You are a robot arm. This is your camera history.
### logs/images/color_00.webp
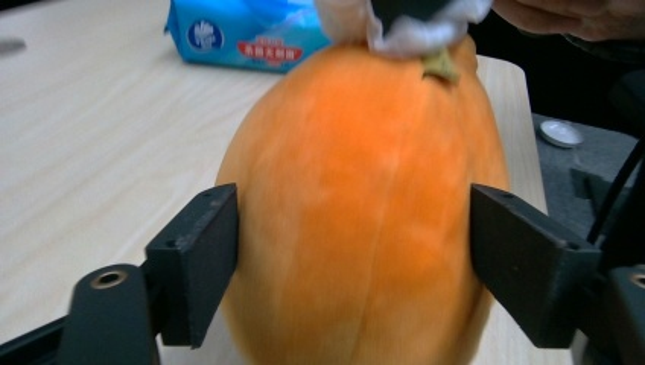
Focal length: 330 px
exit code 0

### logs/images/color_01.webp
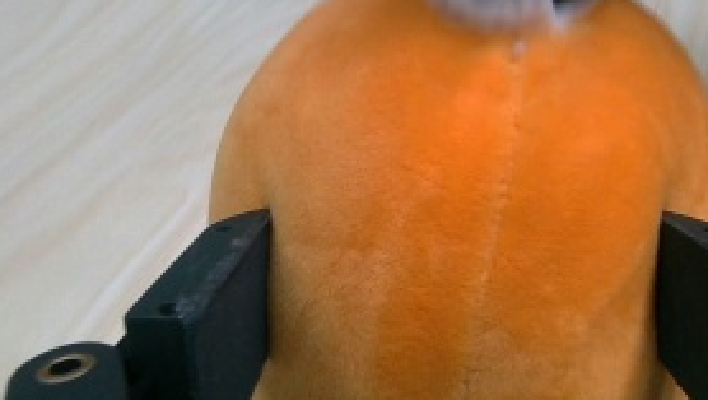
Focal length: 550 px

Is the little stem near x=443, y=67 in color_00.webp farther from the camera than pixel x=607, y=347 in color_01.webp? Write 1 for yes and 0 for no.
1

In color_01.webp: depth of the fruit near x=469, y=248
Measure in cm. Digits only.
8.0

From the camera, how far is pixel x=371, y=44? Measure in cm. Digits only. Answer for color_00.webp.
10.0

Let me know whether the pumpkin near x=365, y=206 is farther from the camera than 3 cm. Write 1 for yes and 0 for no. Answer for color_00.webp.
1

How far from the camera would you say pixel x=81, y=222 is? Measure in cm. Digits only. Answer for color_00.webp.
18.7

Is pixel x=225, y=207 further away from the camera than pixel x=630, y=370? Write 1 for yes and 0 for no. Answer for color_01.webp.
1

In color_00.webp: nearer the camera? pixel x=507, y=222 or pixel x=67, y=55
pixel x=507, y=222

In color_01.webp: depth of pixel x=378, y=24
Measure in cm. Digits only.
8.6

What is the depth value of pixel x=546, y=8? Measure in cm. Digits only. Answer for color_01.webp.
7.9

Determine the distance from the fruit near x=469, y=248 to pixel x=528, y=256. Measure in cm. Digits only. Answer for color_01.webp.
1.0

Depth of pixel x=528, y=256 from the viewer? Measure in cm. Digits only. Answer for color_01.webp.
7.2

